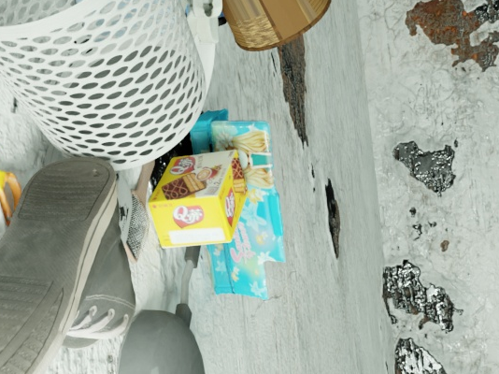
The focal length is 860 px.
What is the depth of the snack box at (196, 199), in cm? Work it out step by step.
Edges: (148, 199), (245, 199)
Physical span ≈ 10.9 cm
Apparent span = 245 − 148 = 97 px
Depth = focal length × physical span / apparent span = 860 × 10.9 / 97 = 96.6 cm
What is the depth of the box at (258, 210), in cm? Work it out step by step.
Edges: (225, 109), (252, 297)
Physical span ≈ 23.7 cm
Apparent span = √((252 − 225)² + (297 − 109)²) = 190 px
Depth = focal length × physical span / apparent span = 860 × 23.7 / 190 = 107.3 cm
